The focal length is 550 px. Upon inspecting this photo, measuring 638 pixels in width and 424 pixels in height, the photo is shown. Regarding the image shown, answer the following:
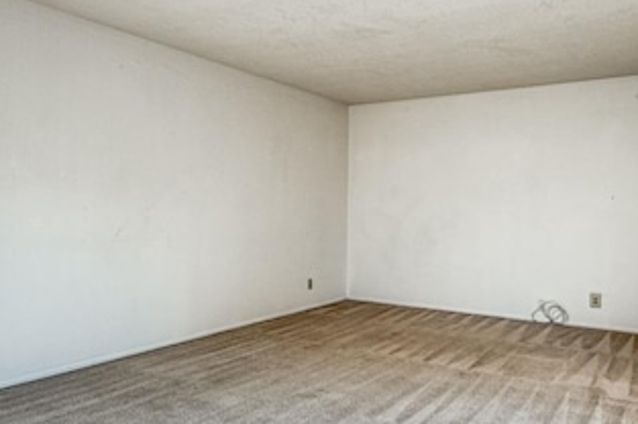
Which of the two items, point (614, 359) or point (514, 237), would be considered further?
point (514, 237)

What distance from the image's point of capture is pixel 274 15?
3.72m

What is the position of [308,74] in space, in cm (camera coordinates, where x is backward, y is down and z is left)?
(-531, -135, 6)

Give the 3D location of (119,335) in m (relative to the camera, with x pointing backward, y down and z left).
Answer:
(-4.41, 0.90, 1.45)

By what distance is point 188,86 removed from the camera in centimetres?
480

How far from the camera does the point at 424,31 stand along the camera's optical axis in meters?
3.88

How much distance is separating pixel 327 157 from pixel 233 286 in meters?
1.94

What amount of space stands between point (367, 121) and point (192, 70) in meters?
2.47

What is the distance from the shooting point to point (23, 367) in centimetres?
388

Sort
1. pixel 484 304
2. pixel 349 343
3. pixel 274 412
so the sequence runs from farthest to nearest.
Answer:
pixel 484 304 > pixel 349 343 > pixel 274 412

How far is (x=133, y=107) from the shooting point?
442 cm

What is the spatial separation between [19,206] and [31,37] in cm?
112

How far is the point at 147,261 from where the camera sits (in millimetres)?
4592

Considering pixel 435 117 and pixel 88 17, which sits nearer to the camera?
pixel 88 17

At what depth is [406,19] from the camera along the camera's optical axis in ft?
12.0

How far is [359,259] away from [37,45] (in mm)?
4109

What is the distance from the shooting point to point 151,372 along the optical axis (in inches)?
159

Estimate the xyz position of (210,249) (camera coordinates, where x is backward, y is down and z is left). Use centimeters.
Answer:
(-510, 32, 92)

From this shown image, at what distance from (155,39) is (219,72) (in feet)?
2.34

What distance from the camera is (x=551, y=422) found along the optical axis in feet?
9.73

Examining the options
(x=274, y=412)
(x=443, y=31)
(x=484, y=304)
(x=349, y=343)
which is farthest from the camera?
(x=484, y=304)

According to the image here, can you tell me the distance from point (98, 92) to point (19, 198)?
92cm

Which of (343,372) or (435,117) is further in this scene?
(435,117)
